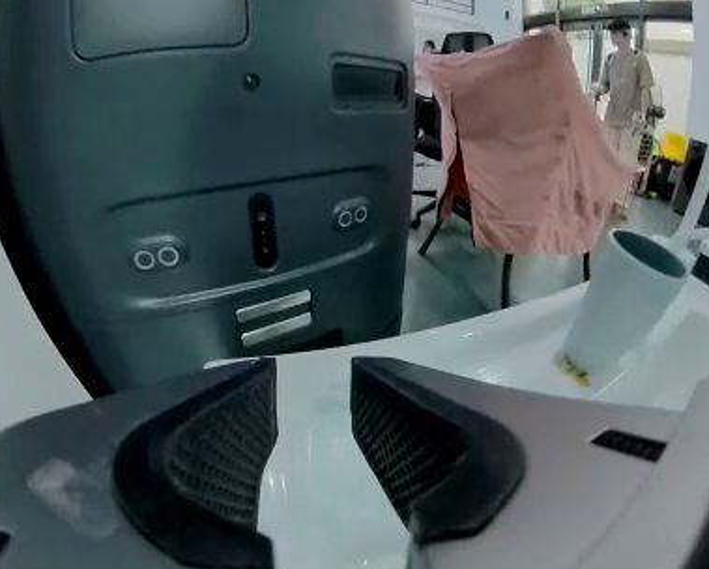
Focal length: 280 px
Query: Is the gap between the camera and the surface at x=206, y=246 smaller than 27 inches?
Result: Yes.
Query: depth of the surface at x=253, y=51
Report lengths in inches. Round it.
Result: Around 7 inches.
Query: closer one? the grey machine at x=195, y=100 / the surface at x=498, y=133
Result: The grey machine at x=195, y=100.
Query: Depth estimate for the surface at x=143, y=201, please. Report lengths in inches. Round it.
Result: Around 9 inches.
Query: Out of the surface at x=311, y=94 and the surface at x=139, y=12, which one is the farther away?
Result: The surface at x=311, y=94.
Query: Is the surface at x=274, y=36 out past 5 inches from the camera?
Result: Yes.
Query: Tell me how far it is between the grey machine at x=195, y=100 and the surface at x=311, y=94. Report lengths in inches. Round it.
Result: Around 5 inches.
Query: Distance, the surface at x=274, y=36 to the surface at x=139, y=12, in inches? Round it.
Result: Around 5 inches.
